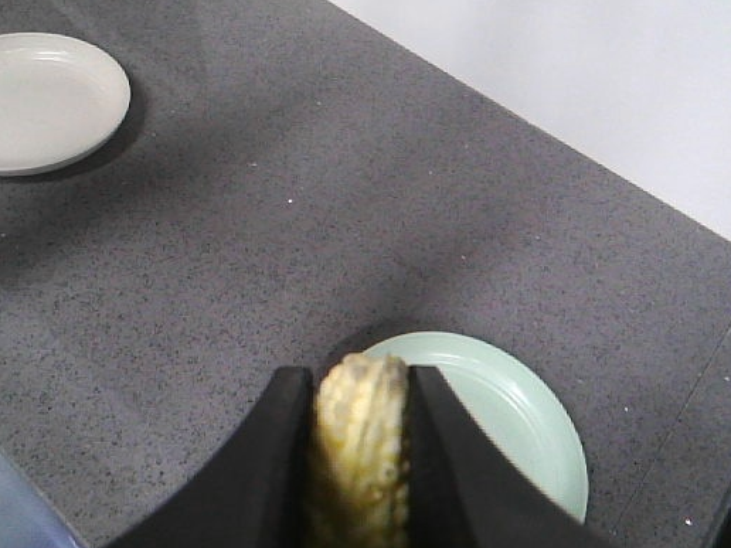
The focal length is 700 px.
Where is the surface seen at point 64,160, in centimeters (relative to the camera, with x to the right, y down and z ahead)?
(-26.5, -10.0, 61.8)

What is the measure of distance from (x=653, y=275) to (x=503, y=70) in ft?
0.884

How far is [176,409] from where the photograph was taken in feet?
1.709

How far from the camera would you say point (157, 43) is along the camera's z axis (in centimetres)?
76.1

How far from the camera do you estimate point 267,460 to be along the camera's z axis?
0.279ft

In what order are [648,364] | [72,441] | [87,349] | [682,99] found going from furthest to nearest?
1. [682,99]
2. [648,364]
3. [87,349]
4. [72,441]

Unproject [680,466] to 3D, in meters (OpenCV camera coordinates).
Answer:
(0.243, 0.148, 0.553)

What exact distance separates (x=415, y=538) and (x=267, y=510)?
0.033 meters

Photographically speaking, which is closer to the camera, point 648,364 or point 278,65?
point 648,364

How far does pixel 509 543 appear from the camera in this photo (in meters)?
0.070

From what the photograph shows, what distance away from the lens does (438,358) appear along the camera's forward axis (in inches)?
21.93

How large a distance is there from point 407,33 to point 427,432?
2.552 ft

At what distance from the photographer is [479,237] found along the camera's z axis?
2.171 feet

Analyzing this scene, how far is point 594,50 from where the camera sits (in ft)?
2.212

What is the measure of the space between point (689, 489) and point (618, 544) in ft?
0.259

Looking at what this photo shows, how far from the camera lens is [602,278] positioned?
65.4 centimetres

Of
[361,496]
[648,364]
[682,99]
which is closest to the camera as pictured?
[361,496]

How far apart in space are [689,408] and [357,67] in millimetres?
484

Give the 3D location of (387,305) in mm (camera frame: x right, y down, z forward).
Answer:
(20, 27, 601)

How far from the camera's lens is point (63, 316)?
55.3 cm

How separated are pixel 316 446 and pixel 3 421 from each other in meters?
0.488

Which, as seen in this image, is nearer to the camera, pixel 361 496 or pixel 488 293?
pixel 361 496

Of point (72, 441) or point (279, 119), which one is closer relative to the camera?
point (72, 441)
